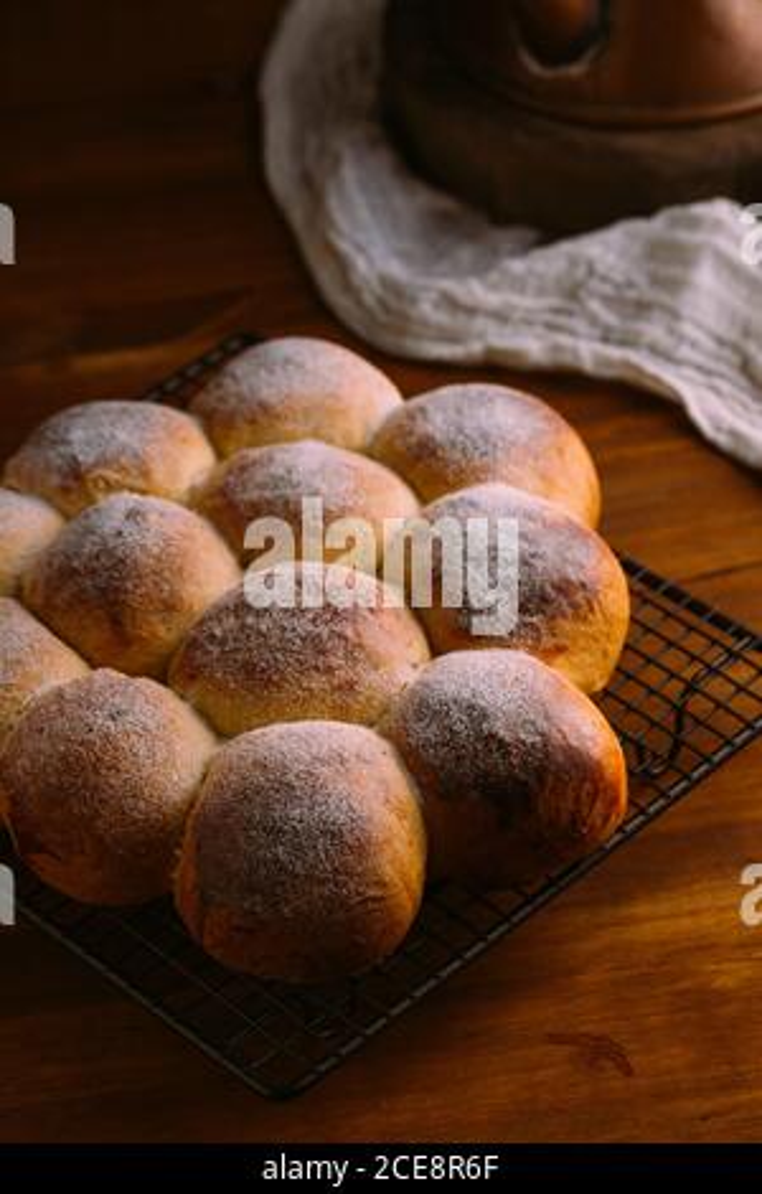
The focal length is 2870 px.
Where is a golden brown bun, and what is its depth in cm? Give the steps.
Location: (303, 854)
Opposite edges: (255, 974), (354, 727)
Size in pixels = √((354 − 255)² + (974 − 727)²) = 266 px
True size ≈ 7.6 cm
Distance from the camera = focal length × true size / size in pixels = 2870 × 7.6 / 266 = 82.0 cm
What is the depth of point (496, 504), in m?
0.913
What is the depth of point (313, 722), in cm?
85.2
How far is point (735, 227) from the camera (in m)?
1.107
